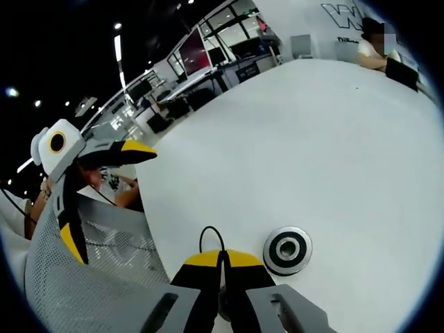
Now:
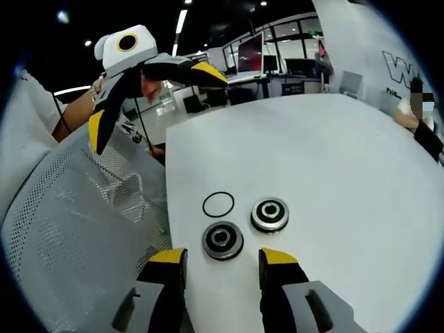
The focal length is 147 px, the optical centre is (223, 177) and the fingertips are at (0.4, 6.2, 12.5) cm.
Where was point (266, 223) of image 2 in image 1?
[286, 268]
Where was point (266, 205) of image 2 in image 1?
[281, 242]
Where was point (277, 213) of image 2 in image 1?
[298, 251]
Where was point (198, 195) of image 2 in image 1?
[190, 239]
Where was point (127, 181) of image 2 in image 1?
[113, 241]
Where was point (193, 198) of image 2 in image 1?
[186, 245]
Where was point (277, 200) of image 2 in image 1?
[291, 231]
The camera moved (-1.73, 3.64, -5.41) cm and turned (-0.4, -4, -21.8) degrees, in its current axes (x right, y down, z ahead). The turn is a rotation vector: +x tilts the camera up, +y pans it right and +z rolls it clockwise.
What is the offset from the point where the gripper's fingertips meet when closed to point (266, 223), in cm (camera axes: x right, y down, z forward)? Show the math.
Match in image 1: (286, 268)
Lens distortion: too large to triangulate
Depth by eye ~ 14.4 cm
Right of the camera ~ 4.4 cm
Down from the camera ~ 4.8 cm
Offset = (right, down, depth) - fingertips = (4.4, 4.8, 14.4) - (0.4, 6.2, 12.5) = (4.0, -1.4, 1.9) cm
Between the fingers? no
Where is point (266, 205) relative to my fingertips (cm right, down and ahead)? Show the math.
Match in image 1: (281, 242)
Lens distortion: too large to triangulate
Depth by eye ~ 15.8 cm
Right of the camera ~ 4.8 cm
Down from the camera ~ 3.1 cm
Offset = (right, down, depth) - fingertips = (4.8, 3.1, 15.8) - (0.4, 6.2, 12.5) = (4.4, -3.1, 3.3) cm
Between the fingers? no
